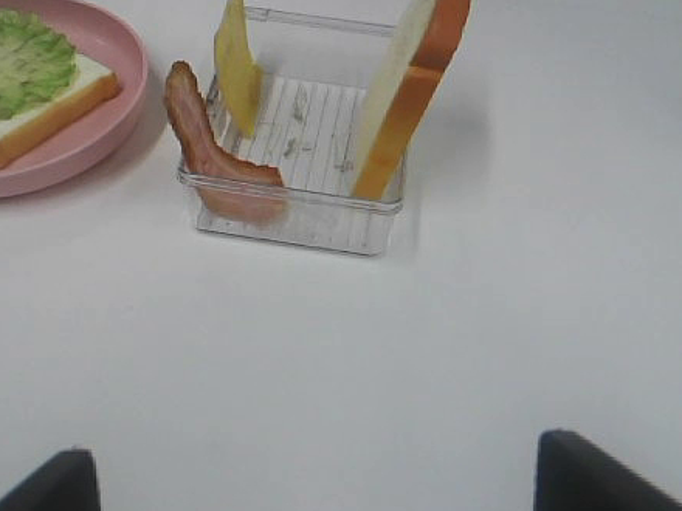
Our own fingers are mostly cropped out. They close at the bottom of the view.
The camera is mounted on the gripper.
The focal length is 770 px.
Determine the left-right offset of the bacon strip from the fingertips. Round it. Left by 5cm
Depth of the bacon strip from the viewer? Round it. Roughly 45cm
